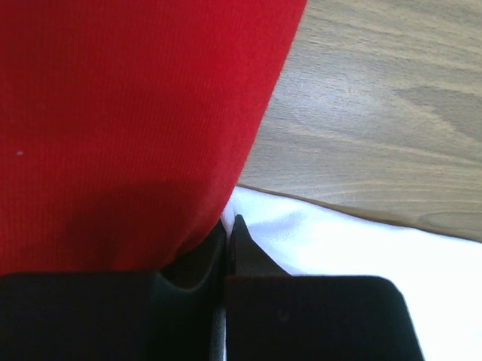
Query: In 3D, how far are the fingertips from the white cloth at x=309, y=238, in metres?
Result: Approximately 0.051m.
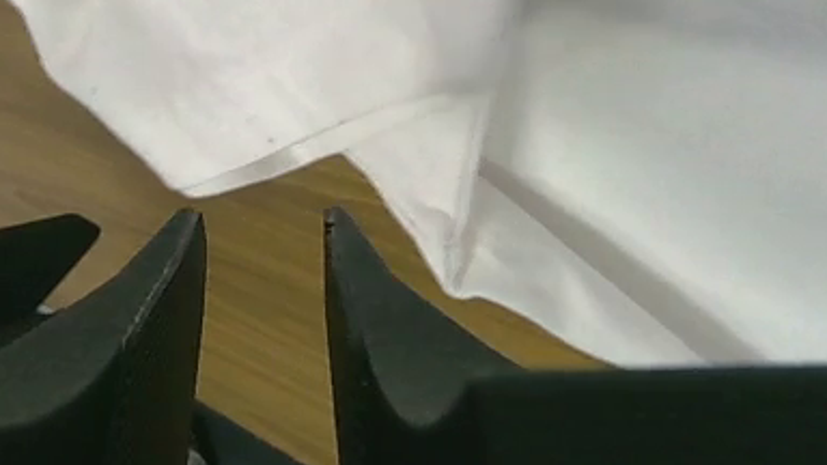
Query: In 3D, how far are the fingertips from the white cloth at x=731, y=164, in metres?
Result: Approximately 0.091m.
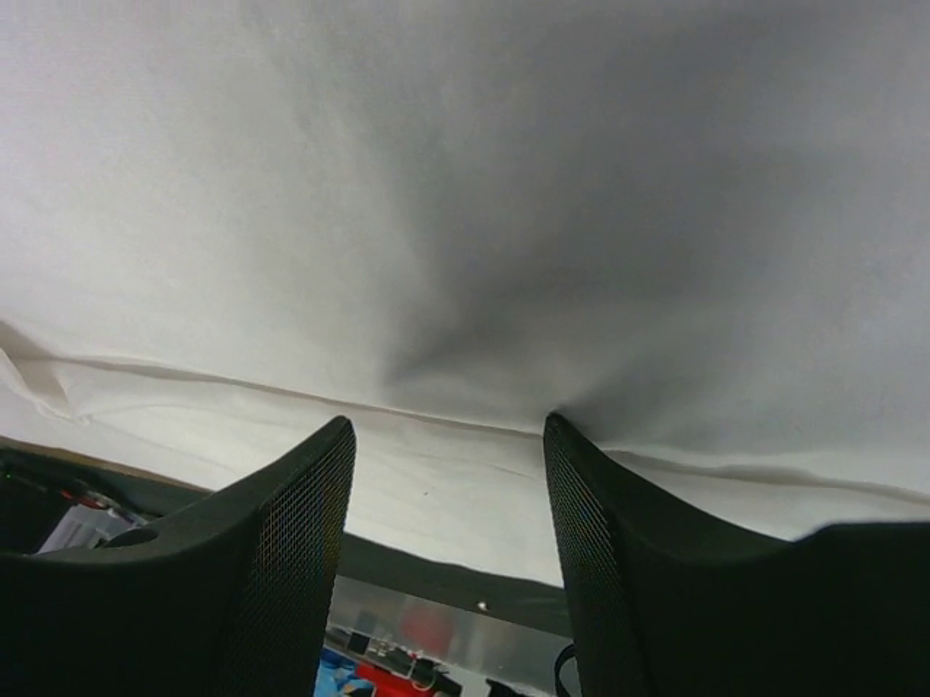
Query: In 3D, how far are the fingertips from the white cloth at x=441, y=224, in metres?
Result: Approximately 0.064m.
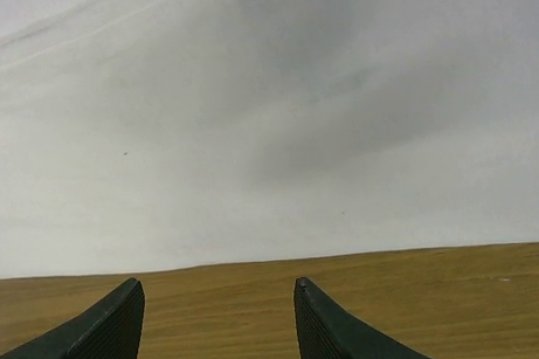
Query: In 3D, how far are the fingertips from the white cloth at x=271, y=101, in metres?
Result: Approximately 0.073m.
